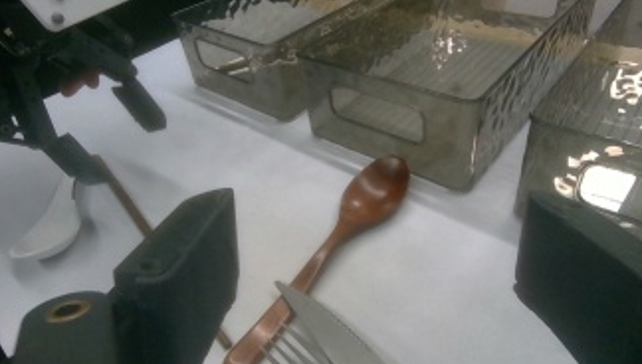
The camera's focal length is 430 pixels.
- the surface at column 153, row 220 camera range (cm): 32.8
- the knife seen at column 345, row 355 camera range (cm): 21.6
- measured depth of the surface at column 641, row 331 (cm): 6.7
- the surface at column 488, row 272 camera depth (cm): 25.2
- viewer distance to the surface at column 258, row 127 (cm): 40.5
